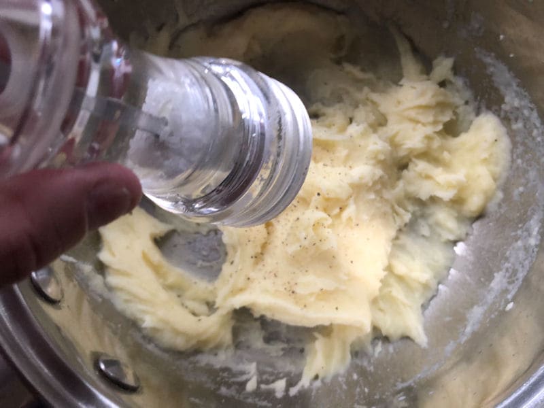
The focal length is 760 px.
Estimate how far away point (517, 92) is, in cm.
30.6
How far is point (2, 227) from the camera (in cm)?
17.8
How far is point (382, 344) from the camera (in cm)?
30.5
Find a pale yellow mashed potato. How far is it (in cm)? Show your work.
Position in the image: (341, 207)
Opposite edges: (167, 346), (463, 88)
Size in the image = sqrt((463 - 167)**2 + (346 - 88)**2) = 393 px
Physical size ~ 16.0 cm
Distance from the camera = focal length * physical size / size in the image = 760 * 16.0 / 393 = 30.9 cm
